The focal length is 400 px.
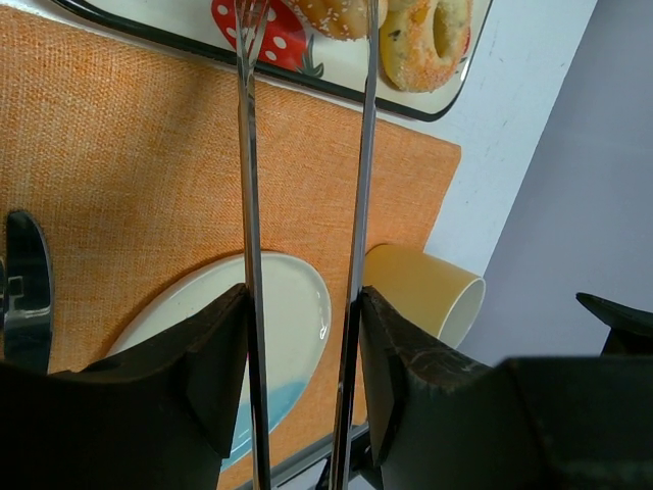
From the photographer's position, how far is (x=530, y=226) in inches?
28.06

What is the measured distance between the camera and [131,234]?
211 mm

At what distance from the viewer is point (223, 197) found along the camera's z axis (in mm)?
243

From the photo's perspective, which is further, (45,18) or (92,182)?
(92,182)

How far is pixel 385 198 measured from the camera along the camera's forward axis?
0.368 meters

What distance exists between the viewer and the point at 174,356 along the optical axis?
0.266 feet

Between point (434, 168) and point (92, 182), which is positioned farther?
point (434, 168)

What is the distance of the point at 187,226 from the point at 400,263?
20.6cm

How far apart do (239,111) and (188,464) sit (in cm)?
16.2

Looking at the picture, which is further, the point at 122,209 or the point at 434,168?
the point at 434,168

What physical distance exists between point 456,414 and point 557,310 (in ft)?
2.516

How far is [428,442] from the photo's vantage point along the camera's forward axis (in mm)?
61

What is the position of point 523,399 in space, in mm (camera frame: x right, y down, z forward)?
(18, 13, 35)

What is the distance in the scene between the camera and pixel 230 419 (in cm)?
11.7

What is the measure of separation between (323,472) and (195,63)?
1.771 feet

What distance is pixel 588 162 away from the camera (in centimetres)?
64.9

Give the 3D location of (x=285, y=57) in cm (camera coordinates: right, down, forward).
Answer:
(-2.0, -11.2, 23.4)
